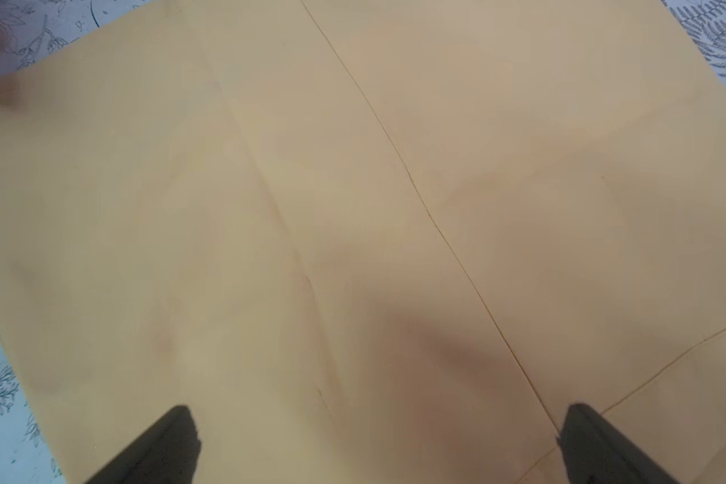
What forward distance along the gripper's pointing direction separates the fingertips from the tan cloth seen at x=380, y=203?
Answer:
14.4 centimetres.
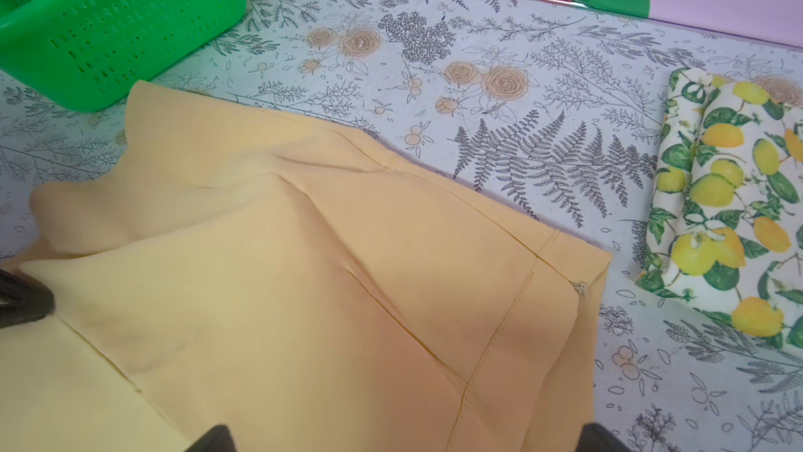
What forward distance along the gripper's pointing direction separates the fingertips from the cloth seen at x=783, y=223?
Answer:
13.9 centimetres.
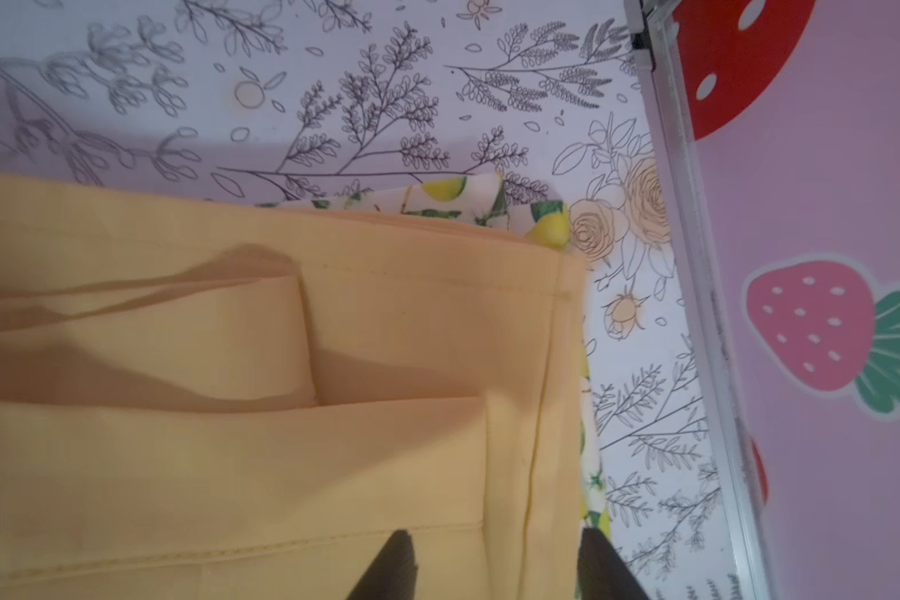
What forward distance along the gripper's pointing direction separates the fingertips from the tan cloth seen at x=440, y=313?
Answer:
5.5 centimetres.
